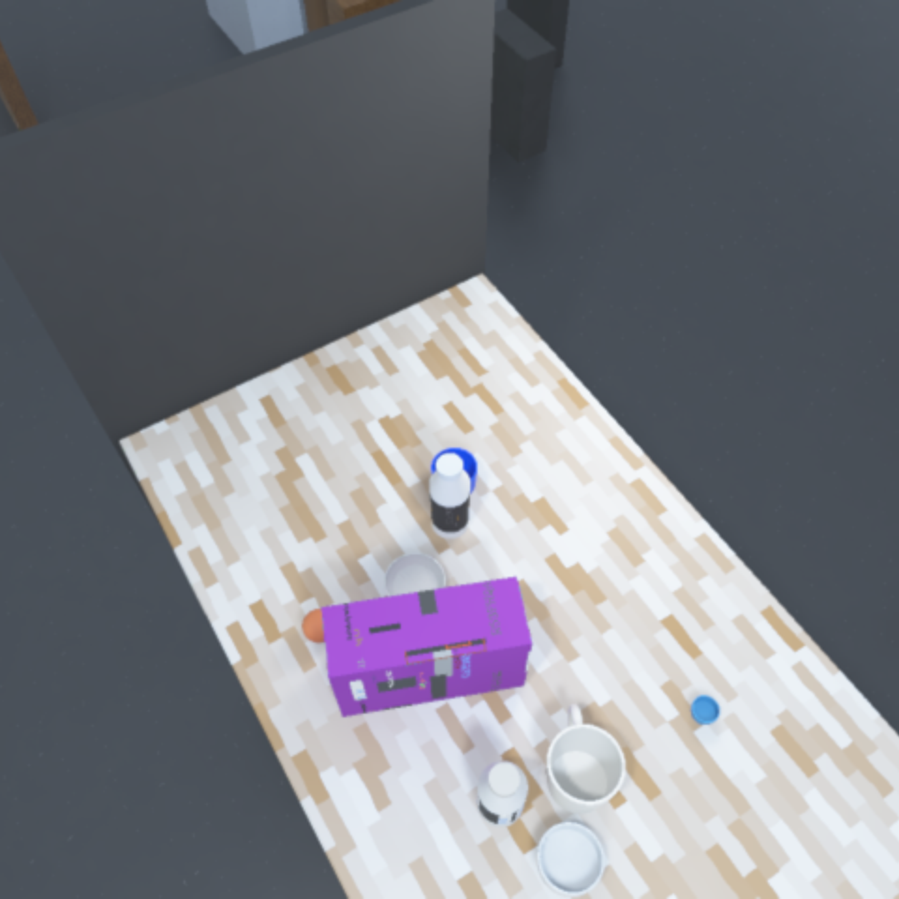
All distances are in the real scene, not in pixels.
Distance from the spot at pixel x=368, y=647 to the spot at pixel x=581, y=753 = 272 mm
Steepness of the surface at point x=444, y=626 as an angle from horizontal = 0 deg
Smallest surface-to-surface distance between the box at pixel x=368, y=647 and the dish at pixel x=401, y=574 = 32 mm
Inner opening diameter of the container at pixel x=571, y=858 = 62 mm
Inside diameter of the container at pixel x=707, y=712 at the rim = 28 mm
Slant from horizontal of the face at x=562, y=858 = 0 deg
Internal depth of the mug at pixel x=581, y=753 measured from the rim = 73 mm
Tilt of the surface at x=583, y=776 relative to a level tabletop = 0 deg
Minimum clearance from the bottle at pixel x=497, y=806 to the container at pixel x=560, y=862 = 32 mm
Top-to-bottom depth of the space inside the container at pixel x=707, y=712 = 12 mm
